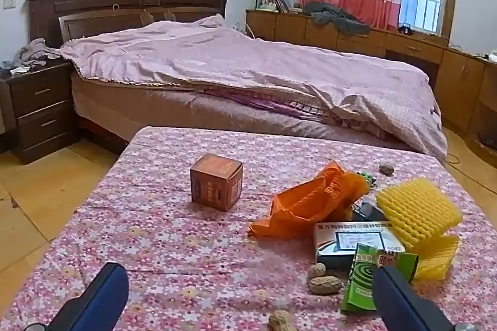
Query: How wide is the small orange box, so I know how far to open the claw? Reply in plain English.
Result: I'd estimate 5.9 cm.
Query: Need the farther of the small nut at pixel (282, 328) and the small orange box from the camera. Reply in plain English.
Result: Farther: the small orange box
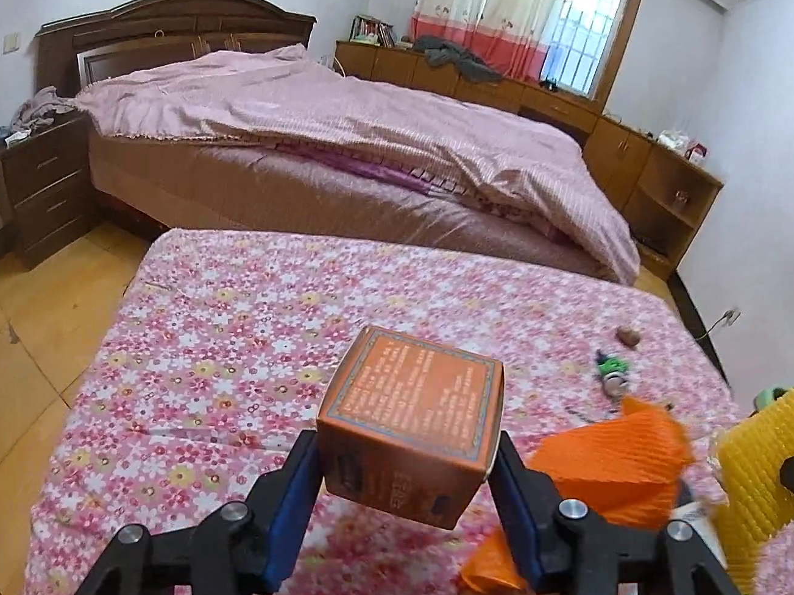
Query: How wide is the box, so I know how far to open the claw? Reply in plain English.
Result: I'd estimate 4.9 cm.
